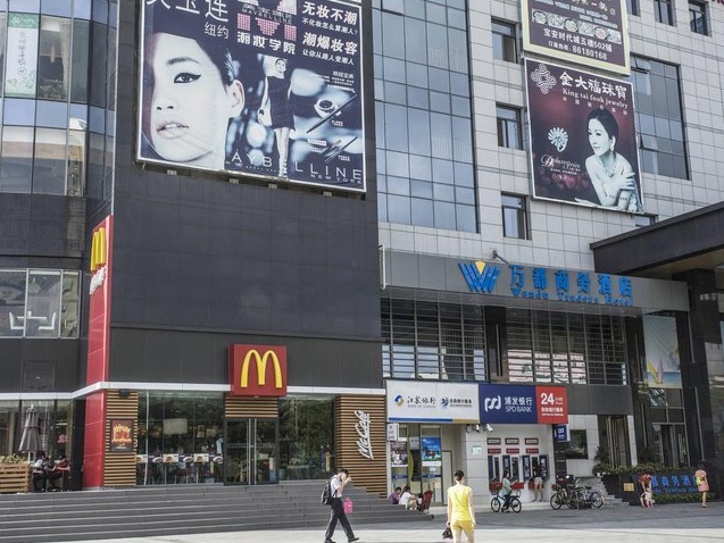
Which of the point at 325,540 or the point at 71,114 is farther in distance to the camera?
the point at 71,114

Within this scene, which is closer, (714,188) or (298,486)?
(298,486)

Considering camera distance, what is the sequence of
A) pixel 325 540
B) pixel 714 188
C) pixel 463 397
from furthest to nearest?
pixel 714 188
pixel 463 397
pixel 325 540

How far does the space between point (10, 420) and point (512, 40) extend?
27.4 m

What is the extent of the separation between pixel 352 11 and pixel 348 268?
10461 mm

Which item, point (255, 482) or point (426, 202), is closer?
point (255, 482)

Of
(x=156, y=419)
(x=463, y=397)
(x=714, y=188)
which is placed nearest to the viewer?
(x=156, y=419)

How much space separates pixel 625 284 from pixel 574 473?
8.72m

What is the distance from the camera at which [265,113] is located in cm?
3451

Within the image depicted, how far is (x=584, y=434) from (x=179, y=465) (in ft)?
63.8

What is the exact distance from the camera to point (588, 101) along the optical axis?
143 feet

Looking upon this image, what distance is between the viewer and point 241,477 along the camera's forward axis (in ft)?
107

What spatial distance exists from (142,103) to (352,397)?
1304 cm

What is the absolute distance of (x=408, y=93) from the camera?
4002cm

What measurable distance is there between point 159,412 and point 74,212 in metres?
8.60

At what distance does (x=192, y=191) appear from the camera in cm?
3295

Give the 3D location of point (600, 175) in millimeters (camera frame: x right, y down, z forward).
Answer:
(11231, -4519, 43309)

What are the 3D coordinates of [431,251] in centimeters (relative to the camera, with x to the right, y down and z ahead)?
(291, -83, 3878)

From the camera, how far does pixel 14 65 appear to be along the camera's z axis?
3494 cm

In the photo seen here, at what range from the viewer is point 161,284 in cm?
3180

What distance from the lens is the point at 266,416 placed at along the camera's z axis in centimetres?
3329

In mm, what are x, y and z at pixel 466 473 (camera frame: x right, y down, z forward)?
(4347, 8384, 38404)

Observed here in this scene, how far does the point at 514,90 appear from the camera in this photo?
1676 inches
